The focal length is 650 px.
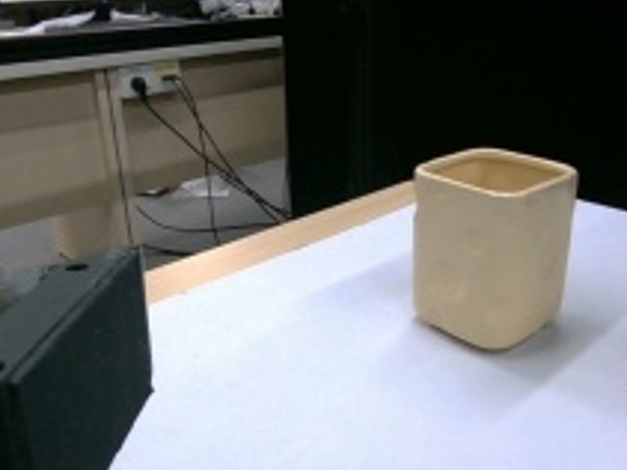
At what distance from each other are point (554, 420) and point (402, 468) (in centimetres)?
9.2

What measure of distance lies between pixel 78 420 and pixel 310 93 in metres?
1.503

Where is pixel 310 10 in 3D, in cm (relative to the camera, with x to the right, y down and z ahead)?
(-0.5, -50.3, 144.5)

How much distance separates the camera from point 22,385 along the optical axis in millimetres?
66

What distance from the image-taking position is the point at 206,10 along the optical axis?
1930mm

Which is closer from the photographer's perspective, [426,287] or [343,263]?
[426,287]

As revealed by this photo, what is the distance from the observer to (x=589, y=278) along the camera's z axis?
1.639 feet

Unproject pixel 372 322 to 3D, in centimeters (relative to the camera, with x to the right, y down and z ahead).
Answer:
(4.2, 6.1, 45.2)

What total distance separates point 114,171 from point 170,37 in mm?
450

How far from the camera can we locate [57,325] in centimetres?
7.6

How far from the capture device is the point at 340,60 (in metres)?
1.511

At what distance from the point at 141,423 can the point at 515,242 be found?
0.774 ft

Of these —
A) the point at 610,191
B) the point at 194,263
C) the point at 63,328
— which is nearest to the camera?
the point at 63,328

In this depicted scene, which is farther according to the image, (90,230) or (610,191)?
(90,230)

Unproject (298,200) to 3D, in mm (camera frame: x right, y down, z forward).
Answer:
(-36, -89, 1682)

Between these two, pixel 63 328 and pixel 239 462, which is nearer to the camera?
pixel 63 328

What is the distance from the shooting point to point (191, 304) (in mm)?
488

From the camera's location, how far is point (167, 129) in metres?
1.743

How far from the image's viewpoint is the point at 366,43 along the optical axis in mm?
1462

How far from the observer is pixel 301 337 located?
43.7 centimetres

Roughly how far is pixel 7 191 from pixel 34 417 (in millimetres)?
1640

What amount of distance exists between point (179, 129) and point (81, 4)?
18.24 inches

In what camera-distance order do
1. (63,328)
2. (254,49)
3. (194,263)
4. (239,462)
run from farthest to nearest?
(254,49), (194,263), (239,462), (63,328)
